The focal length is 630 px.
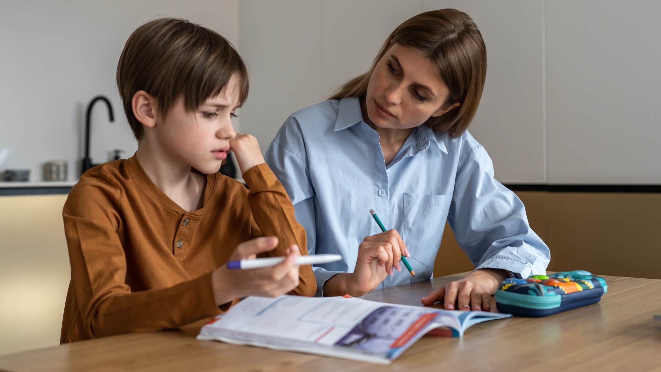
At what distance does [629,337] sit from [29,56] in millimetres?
2820

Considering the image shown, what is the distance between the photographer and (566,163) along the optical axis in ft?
7.58

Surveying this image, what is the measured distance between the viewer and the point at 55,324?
269 cm

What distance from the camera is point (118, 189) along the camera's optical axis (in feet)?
3.47

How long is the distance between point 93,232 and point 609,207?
178cm

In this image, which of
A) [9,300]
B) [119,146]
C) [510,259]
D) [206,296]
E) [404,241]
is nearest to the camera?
[206,296]

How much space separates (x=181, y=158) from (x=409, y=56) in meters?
0.53

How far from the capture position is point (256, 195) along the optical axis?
3.86 feet

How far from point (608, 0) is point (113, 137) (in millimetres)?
2312

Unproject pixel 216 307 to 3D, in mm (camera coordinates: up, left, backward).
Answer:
(-160, 151, -836)

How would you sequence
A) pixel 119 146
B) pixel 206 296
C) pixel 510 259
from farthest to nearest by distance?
1. pixel 119 146
2. pixel 510 259
3. pixel 206 296

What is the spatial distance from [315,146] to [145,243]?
535 mm

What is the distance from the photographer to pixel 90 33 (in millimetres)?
3105

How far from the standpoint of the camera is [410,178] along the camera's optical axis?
151 centimetres

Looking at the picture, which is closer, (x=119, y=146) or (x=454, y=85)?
(x=454, y=85)

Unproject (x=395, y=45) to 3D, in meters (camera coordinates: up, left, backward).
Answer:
(0.31, -0.14, -1.40)

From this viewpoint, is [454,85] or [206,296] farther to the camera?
[454,85]

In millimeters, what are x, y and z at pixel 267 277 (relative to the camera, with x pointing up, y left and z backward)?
(-109, 75, -756)

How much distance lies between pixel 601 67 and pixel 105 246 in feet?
6.12

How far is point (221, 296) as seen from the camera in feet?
2.74

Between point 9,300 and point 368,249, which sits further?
point 9,300

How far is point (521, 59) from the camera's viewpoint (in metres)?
2.43

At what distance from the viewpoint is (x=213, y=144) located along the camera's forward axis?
1114 mm
